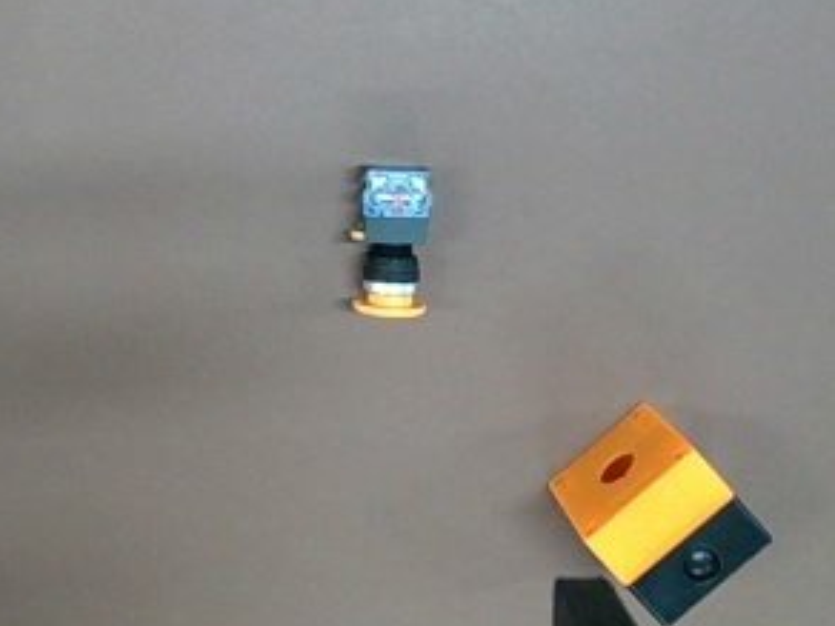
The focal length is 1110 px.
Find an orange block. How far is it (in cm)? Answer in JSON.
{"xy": [641, 487], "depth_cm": 54.7}
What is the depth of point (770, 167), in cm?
59.1
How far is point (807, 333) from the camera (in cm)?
60.6
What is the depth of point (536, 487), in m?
0.616
